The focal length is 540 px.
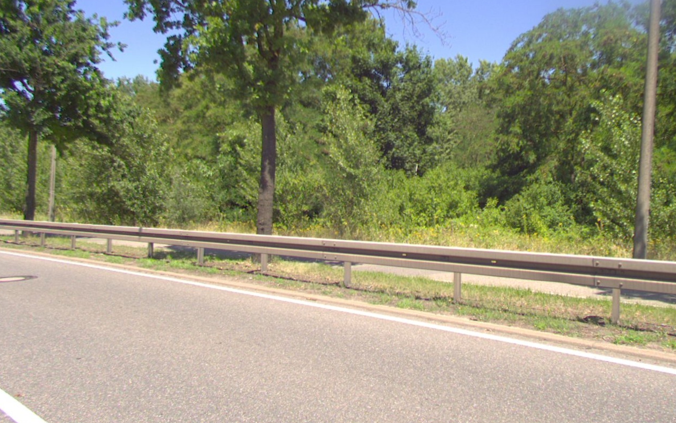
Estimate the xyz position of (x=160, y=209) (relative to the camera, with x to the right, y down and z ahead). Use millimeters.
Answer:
(-8449, -102, 26292)

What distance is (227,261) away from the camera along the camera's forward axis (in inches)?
463

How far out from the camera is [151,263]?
37.0 ft

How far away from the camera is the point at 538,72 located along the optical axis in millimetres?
23683

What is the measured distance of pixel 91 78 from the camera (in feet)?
59.4

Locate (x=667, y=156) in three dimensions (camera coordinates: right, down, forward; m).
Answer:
(9.16, -1.46, 14.26)

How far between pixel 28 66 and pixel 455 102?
113 ft

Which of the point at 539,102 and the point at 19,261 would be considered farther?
the point at 539,102

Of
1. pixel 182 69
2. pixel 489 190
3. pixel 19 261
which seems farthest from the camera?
pixel 489 190

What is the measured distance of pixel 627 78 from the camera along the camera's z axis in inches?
618

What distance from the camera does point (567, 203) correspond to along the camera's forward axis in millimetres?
19558

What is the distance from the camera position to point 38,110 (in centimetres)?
1761

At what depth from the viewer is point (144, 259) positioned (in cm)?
1256

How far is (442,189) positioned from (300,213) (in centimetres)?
578

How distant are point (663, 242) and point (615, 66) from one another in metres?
10.0

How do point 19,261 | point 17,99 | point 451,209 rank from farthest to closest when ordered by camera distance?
point 451,209 > point 17,99 > point 19,261

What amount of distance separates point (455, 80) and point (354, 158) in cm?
3281

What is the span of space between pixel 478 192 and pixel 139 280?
16239 mm

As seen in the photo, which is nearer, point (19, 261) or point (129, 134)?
point (19, 261)

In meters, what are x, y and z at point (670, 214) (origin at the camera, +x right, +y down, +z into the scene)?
(7.42, 0.06, 11.48)

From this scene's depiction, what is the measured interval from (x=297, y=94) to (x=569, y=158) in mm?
13997

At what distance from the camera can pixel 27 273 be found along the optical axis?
36.0 feet

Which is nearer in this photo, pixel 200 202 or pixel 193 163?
pixel 200 202
